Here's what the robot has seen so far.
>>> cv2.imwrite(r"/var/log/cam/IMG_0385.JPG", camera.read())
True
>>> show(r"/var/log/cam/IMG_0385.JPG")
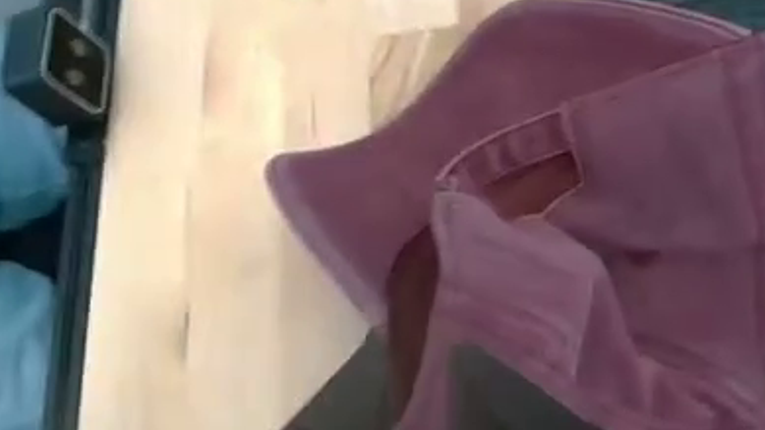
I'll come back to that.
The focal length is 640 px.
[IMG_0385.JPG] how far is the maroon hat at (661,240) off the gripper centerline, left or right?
I'd say 9 cm right.
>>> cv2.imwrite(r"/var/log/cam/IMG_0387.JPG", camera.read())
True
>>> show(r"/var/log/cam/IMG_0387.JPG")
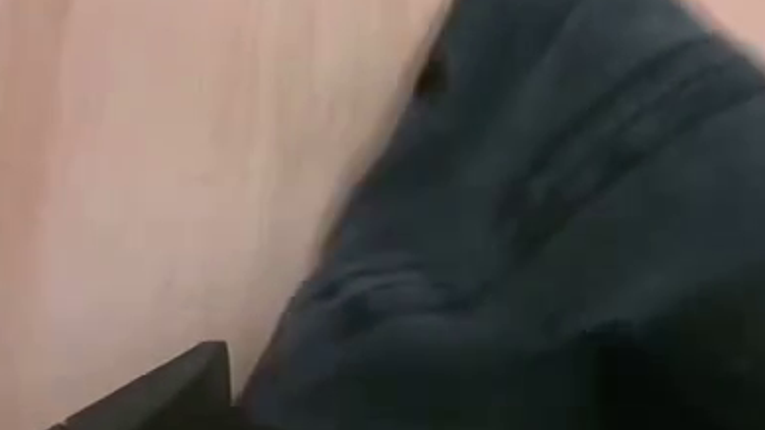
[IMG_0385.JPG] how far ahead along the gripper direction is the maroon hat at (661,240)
I'd say 11 cm.
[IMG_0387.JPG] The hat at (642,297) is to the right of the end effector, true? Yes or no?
Yes
